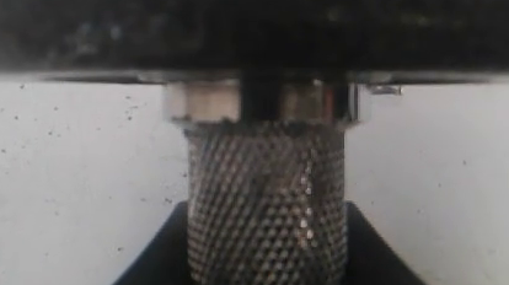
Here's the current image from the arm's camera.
On the wrist camera, does the arm need to shift up or down to be pointed dead at the knurled bar at column 264, row 220? Use a full sentence. In image space, the end effector points at the knurled bar at column 264, row 220 after moving up.
i need the depth for the knurled bar at column 264, row 220
Use a full sentence. In camera coordinates, the knurled bar at column 264, row 220 has a depth of 8.1 cm.
